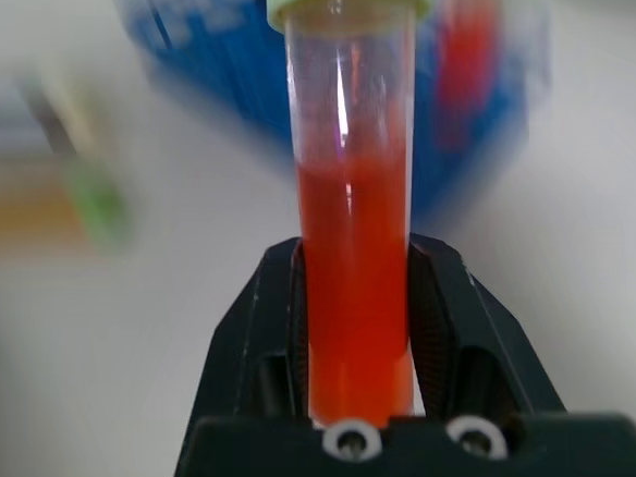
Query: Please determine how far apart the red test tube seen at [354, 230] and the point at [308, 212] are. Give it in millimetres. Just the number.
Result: 11
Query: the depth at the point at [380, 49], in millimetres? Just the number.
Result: 79
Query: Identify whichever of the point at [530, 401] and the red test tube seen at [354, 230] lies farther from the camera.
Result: red test tube seen at [354, 230]
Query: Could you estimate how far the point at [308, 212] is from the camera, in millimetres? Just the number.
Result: 90
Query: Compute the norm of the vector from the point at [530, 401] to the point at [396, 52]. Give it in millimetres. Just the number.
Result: 63
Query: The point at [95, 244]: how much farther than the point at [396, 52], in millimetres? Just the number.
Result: 152
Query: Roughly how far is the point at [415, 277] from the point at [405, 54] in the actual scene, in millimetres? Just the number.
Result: 44
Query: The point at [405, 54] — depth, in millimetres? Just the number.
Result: 82
